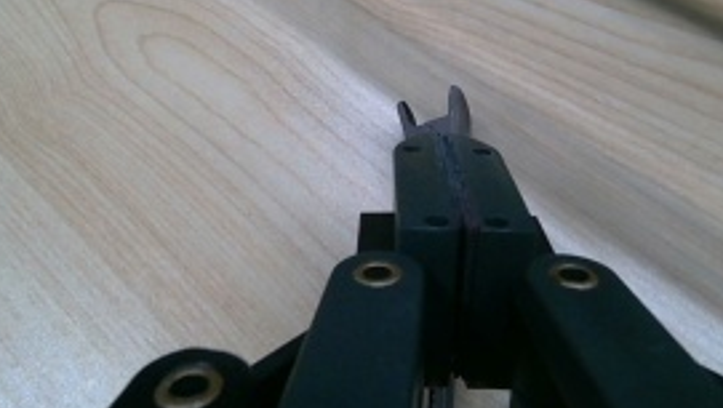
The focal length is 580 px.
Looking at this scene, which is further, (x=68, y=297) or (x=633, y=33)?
(x=633, y=33)

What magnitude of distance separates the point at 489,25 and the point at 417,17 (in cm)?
2.0

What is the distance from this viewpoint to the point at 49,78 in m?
0.156

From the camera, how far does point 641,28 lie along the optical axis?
0.148 meters

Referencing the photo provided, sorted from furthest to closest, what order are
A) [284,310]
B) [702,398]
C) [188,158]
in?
[188,158] > [284,310] > [702,398]

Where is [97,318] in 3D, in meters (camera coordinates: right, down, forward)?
(-0.053, 0.023, 0.122)

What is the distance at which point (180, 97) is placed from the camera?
0.149m

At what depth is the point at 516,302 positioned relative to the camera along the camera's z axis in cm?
7.4

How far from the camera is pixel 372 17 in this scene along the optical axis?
6.19 inches

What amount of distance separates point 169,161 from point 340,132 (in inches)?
1.61

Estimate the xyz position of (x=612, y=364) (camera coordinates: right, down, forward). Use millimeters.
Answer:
(25, 16, 58)

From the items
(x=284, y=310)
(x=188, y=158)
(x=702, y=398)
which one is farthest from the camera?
(x=188, y=158)

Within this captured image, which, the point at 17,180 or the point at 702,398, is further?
the point at 17,180

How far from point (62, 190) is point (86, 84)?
33mm

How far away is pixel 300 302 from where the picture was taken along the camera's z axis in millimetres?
120

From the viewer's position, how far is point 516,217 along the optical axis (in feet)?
0.256

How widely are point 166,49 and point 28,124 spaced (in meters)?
0.039

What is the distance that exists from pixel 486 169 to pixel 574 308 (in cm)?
3.0

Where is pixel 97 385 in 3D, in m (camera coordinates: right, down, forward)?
(-0.050, 0.034, 0.116)

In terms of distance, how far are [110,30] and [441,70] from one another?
0.307 ft

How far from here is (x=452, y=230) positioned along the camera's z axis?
7.7cm

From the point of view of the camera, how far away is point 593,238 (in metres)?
0.121
